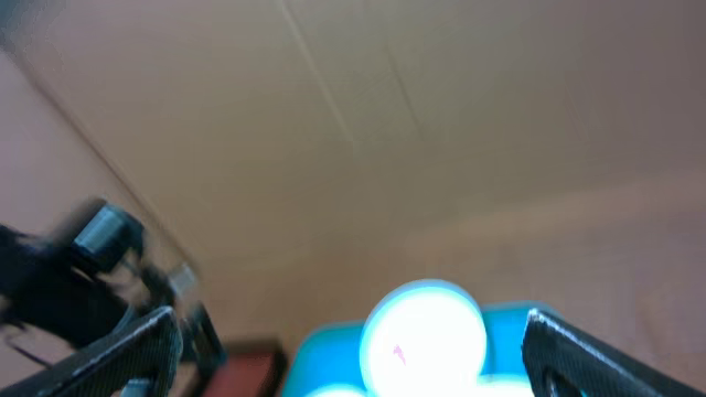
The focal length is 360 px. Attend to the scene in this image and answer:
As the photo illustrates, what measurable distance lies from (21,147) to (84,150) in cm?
12.5

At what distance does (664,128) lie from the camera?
0.54 m

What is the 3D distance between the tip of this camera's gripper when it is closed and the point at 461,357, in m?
0.45

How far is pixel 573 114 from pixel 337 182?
448 mm

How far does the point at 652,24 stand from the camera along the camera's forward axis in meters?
0.47

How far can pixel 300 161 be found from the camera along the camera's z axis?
30.47 inches

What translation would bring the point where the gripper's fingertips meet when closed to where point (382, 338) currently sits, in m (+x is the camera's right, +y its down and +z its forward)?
(0.050, 0.182, 0.455)

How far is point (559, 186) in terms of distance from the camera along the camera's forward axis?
0.64 meters

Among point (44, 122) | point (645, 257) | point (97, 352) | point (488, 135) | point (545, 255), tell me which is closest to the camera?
point (97, 352)

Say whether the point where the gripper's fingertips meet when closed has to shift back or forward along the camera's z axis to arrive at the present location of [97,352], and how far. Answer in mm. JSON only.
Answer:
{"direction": "back", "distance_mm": 27}

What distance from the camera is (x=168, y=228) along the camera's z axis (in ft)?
3.46

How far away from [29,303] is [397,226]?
2.029 feet

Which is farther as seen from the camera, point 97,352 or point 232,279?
point 232,279

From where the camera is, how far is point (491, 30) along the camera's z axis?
53.2 centimetres

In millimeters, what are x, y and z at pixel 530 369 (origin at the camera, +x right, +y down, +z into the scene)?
(46, 44, 91)

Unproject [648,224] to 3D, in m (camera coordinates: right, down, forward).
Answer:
(0.432, 0.040, 0.513)

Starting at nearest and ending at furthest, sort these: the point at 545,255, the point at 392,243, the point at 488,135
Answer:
1. the point at 545,255
2. the point at 488,135
3. the point at 392,243

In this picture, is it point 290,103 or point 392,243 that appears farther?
point 392,243

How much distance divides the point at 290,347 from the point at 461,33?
61.3 centimetres

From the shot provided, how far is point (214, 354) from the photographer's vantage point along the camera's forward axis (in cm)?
41.6

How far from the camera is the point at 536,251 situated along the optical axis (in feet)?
1.87

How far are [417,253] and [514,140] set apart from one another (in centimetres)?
27.5

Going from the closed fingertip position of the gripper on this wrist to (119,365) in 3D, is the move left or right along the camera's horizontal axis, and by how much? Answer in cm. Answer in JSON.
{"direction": "left", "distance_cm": 4.6}

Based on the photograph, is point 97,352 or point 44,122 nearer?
point 97,352

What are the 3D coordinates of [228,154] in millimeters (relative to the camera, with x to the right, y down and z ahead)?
(-279, -97, 825)

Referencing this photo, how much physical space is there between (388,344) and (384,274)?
0.18m

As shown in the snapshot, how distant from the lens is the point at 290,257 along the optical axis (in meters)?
0.94
